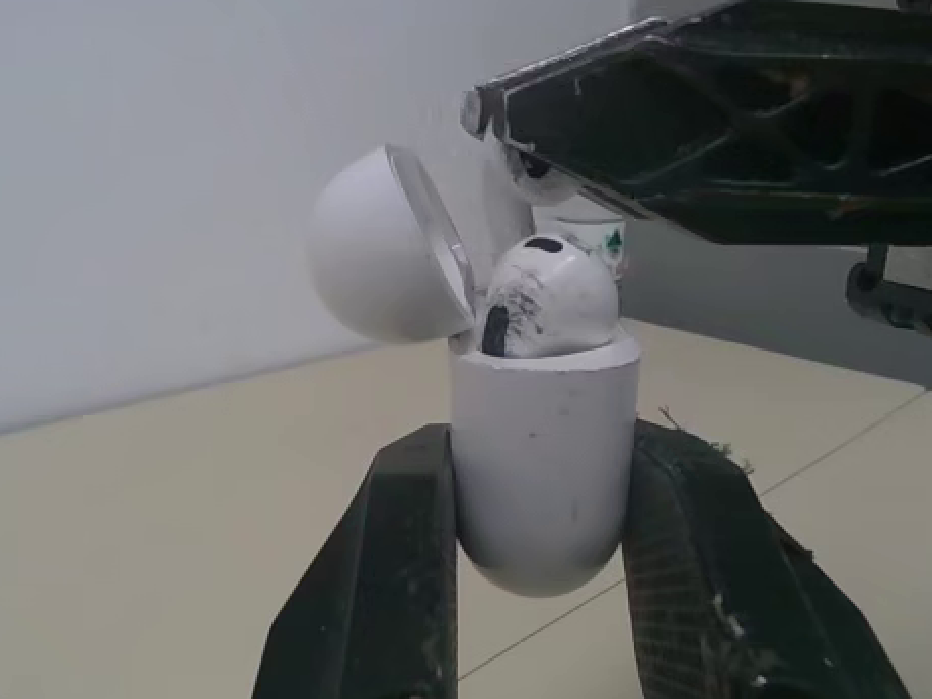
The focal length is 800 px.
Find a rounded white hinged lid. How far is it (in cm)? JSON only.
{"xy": [383, 250], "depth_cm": 7.9}
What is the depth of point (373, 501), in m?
0.076
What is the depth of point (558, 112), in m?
0.083
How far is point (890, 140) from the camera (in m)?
0.092
